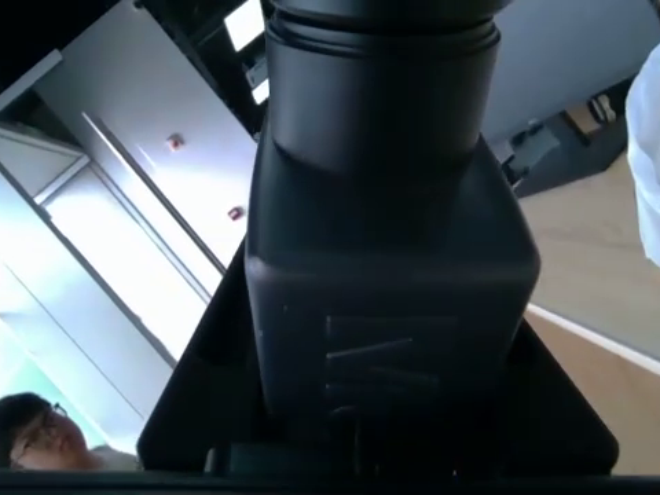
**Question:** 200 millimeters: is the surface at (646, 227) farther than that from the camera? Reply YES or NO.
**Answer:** YES

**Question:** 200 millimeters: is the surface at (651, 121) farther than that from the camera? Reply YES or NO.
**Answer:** YES

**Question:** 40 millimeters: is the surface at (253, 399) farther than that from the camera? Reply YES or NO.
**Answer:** YES

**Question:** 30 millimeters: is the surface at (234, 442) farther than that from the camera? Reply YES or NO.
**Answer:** YES

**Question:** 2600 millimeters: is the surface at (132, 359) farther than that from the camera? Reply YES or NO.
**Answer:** NO

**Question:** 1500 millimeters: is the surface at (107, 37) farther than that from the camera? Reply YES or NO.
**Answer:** YES

